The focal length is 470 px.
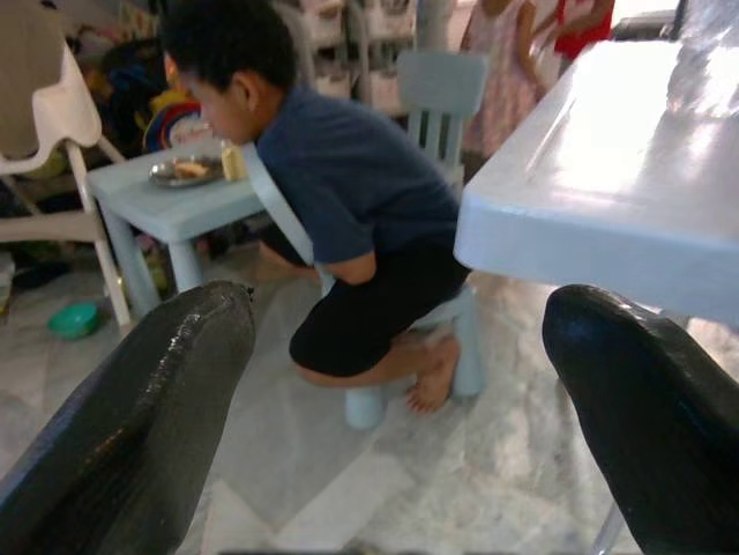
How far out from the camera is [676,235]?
223 millimetres

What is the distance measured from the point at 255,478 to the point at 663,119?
0.909 meters

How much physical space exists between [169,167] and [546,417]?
3.448 feet

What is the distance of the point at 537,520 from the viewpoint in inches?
33.91

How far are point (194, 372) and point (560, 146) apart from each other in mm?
336

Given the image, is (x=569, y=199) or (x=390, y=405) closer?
(x=569, y=199)

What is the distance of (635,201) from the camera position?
0.253m

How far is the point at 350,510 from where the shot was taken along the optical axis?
0.888 metres

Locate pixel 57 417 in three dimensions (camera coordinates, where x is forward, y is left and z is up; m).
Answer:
(0.060, 0.040, -0.018)

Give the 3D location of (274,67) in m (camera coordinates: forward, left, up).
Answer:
(0.741, 0.155, 0.330)

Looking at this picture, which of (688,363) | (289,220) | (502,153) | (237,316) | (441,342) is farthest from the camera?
(441,342)

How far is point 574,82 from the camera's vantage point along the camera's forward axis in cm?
53.6

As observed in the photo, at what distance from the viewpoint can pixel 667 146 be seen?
0.331 meters

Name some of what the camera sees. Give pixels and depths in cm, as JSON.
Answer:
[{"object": "person", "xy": [348, 197], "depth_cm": 80.5}, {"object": "small blue table", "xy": [174, 208], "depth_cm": 97.0}, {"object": "white table", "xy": [601, 197], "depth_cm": 26.0}]

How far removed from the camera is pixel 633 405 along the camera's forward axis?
0.073 metres

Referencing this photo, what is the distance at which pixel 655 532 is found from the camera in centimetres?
7.0

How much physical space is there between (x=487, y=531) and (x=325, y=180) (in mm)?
688

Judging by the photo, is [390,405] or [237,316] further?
[390,405]
